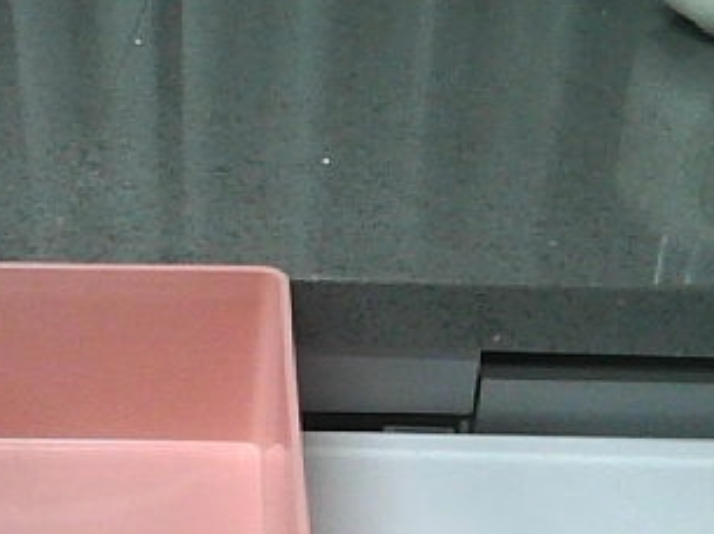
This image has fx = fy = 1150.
**nearer the camera? the spot at pixel (x=297, y=211) or the spot at pixel (x=38, y=5)
Format: JSON**
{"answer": "spot at pixel (x=297, y=211)"}

**Estimate how far the spot at pixel (x=297, y=211) lies from the spot at pixel (x=232, y=236) in the physical scene. Use meters. Format: JSON**
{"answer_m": 0.054}

**What distance separates the spot at pixel (x=465, y=343) from the camera, in meters? Format: JSON**
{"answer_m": 0.605}

**For the spot at pixel (x=584, y=243) and the spot at pixel (x=208, y=280), which is farther from the camera? Format: JSON**
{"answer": "spot at pixel (x=584, y=243)"}

**Depth reading at the spot at pixel (x=526, y=432), in meters? Format: JSON**
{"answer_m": 0.646}

**What's the depth to the spot at pixel (x=232, y=236), in meters? Format: JSON**
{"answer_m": 0.623}

